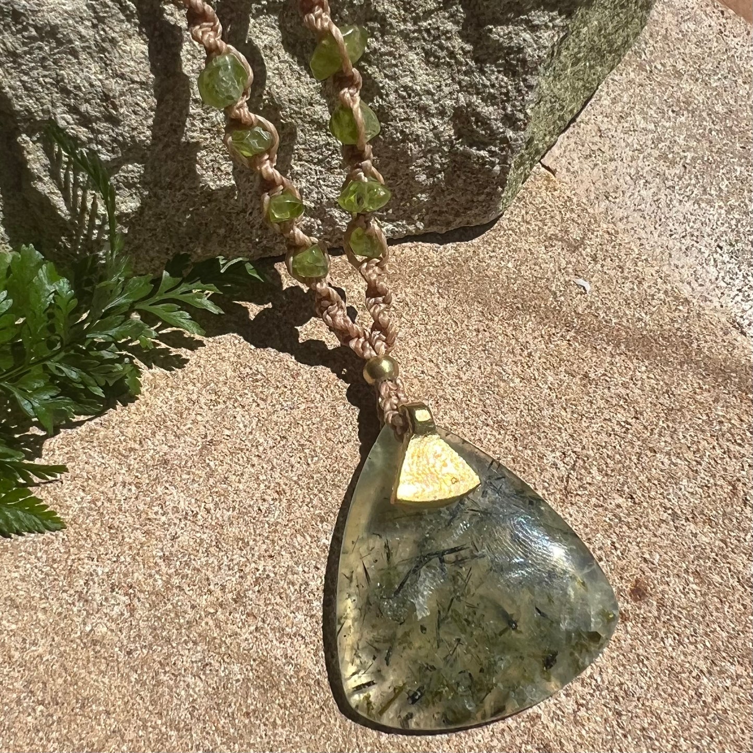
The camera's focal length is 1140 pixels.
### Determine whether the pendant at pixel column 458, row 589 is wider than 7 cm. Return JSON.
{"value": false}

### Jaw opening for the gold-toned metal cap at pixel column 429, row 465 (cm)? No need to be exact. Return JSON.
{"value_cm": 1}

